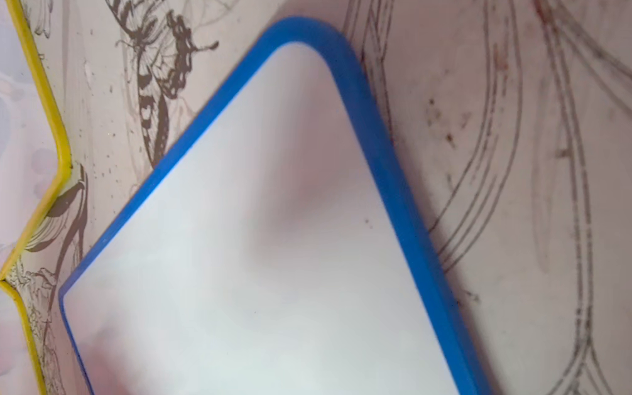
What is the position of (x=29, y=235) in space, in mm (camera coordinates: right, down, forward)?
(-218, 29, 329)

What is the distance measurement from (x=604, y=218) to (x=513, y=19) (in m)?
0.038

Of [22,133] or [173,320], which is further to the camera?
[22,133]

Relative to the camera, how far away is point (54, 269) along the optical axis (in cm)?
31.2

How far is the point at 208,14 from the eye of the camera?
145 mm

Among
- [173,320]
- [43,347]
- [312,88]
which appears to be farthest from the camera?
[43,347]

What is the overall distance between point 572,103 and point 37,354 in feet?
1.597

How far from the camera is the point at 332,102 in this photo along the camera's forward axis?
0.374 ft

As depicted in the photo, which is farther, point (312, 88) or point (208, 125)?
point (208, 125)

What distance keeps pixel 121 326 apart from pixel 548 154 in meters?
0.234

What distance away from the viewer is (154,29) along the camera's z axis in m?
0.167

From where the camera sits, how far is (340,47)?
11.0 centimetres

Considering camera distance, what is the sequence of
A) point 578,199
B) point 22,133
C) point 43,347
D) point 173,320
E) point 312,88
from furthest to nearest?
point 43,347
point 22,133
point 173,320
point 312,88
point 578,199

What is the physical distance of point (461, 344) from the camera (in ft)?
0.316

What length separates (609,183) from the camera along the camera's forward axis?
0.075 metres

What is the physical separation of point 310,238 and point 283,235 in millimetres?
11

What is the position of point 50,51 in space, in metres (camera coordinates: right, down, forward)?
(-0.139, -0.069, 0.238)

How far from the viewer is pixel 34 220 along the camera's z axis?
0.304m

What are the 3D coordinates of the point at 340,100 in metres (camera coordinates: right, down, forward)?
(0.006, -0.022, 0.112)

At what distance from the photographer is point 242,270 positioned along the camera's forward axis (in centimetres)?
14.8

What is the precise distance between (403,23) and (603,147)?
4.8cm

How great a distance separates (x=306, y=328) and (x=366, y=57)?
74mm

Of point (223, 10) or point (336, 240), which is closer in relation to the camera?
point (336, 240)
